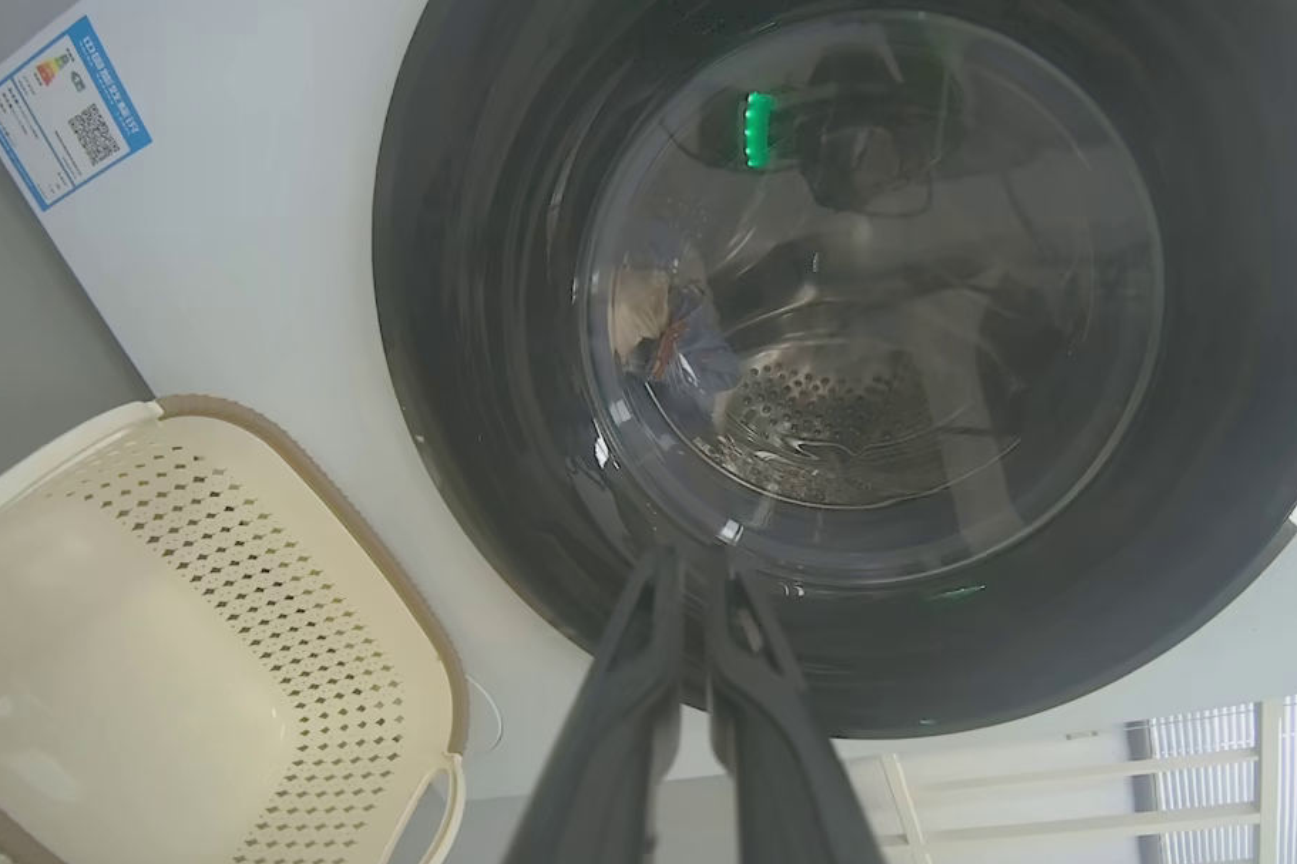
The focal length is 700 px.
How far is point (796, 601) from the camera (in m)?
0.436
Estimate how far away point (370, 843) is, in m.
0.433
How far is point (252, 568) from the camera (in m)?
0.448
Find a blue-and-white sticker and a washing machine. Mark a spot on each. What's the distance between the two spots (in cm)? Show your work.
Blue-and-white sticker: pixel (59, 111), depth ~ 37.7 cm
Washing machine: pixel (1020, 282), depth ~ 35.2 cm
Offset in the image plane ~ 54.3 cm
Depth offset = 37.7 - 35.2 = 2.5 cm
Straight-line distance = sqrt(offset in the image plane**2 + depth offset**2) = sqrt(54.3**2 + 2.5**2) = 54.4 cm
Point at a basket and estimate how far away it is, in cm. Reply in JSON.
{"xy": [140, 685], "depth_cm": 42.8}
